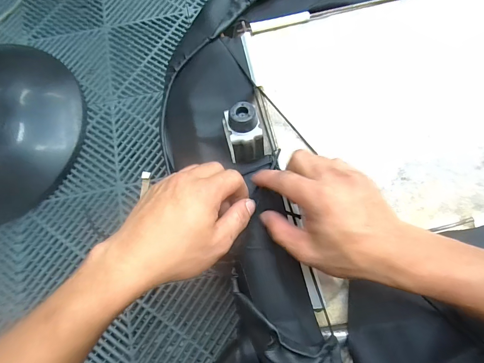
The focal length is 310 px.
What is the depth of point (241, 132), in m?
0.32
